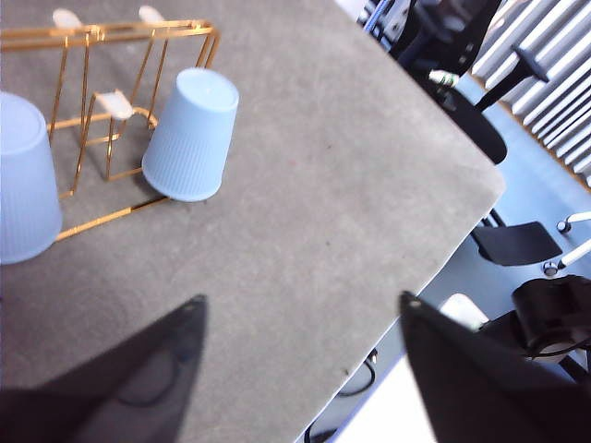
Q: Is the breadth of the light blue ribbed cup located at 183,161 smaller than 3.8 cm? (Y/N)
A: N
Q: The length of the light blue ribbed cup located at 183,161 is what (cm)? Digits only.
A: 12.8
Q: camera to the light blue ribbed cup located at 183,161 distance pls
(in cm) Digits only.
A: 39.7
